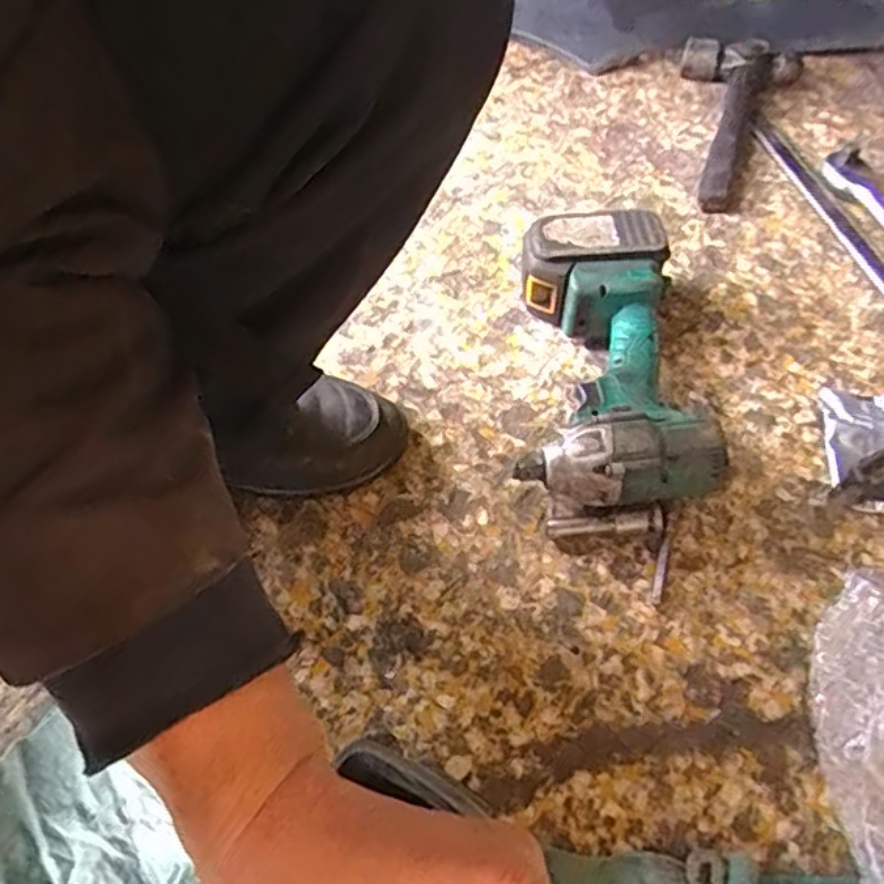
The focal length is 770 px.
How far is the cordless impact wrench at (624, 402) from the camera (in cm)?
58.2
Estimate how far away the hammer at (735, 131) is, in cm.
77.4
